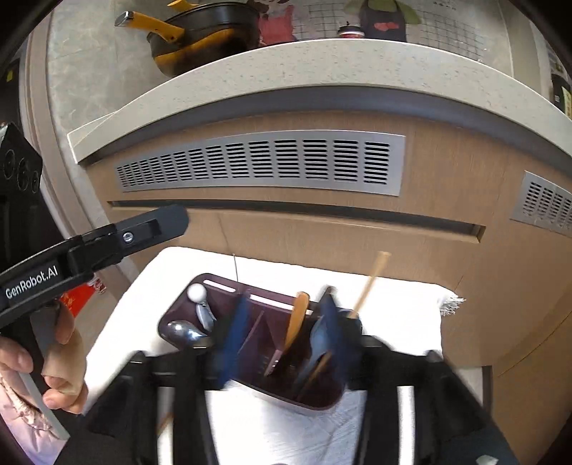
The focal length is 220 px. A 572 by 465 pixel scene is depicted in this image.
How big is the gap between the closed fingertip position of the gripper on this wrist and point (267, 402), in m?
0.177

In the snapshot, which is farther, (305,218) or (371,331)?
(305,218)

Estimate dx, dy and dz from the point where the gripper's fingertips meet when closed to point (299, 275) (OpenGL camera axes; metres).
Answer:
(0.024, -0.020, -0.244)

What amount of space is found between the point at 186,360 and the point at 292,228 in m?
0.294

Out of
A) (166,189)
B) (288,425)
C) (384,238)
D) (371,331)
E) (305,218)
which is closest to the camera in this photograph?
(288,425)

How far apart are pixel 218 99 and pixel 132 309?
0.386 metres

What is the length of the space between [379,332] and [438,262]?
14.8cm

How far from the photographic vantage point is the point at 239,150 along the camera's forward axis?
285 mm

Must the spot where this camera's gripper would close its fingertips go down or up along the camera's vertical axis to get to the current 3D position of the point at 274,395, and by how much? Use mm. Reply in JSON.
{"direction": "down", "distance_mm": 78}

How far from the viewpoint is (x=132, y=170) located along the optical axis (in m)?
0.380

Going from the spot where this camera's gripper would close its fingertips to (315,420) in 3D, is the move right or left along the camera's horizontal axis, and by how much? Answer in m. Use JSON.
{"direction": "right", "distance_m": 0.034}

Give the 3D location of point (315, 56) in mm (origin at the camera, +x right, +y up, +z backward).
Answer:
(30, 186, -160)

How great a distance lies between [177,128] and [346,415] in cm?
46.2

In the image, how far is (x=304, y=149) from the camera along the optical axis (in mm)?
257

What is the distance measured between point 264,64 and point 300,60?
4.1 centimetres

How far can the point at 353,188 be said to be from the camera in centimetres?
26.9

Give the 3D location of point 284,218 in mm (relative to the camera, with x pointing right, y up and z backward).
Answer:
(0, 38, -341)

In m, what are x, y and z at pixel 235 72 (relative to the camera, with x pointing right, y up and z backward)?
(-0.057, 0.195, -0.191)

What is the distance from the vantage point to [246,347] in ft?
0.616

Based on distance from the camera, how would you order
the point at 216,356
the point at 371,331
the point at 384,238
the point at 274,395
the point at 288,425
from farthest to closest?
the point at 384,238 > the point at 371,331 > the point at 288,425 > the point at 274,395 > the point at 216,356

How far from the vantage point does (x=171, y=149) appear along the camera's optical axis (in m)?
0.317

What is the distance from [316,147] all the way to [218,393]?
333mm

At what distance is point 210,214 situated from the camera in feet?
1.278

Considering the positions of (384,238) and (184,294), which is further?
(384,238)

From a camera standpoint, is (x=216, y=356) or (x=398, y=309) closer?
(x=216, y=356)

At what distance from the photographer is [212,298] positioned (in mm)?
237

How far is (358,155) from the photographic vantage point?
0.240 meters
